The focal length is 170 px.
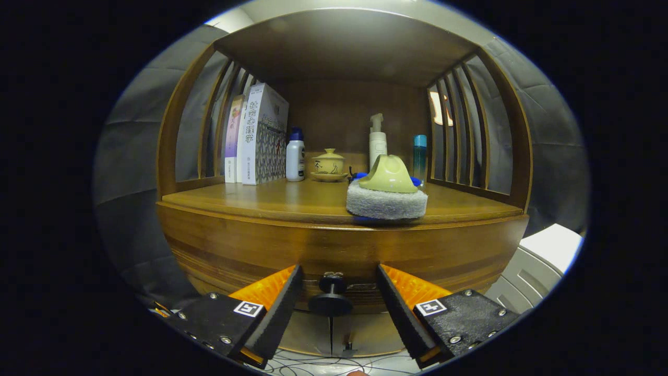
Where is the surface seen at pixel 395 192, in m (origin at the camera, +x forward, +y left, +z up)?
(0.137, -0.047, 0.002)

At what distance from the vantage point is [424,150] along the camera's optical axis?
0.384 m

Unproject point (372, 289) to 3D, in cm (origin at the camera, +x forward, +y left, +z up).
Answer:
(14.5, -3.4, -10.9)

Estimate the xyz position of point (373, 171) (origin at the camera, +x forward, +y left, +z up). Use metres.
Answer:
(0.160, -0.033, 0.026)

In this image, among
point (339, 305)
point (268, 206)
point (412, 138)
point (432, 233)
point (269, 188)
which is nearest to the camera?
point (339, 305)

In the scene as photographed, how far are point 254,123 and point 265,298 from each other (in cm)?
33.1

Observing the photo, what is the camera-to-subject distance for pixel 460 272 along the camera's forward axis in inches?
5.61

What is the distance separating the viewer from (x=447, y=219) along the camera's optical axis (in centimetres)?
14.0

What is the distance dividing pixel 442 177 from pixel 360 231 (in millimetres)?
379

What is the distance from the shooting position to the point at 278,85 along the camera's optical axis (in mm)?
443

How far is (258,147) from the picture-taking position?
0.300 metres

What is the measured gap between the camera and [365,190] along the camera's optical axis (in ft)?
0.481

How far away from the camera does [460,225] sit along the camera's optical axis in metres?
0.135

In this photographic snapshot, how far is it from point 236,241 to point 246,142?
23.9 centimetres

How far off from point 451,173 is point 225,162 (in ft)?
1.793

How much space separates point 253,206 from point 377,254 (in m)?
0.127

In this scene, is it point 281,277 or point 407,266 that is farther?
point 407,266

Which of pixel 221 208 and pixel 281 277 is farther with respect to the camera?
pixel 221 208

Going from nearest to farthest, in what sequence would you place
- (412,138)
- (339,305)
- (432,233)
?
1. (339,305)
2. (432,233)
3. (412,138)

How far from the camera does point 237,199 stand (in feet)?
0.590

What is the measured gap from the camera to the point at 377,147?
400 mm

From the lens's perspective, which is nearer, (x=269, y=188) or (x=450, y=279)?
(x=450, y=279)

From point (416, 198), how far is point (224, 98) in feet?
1.398
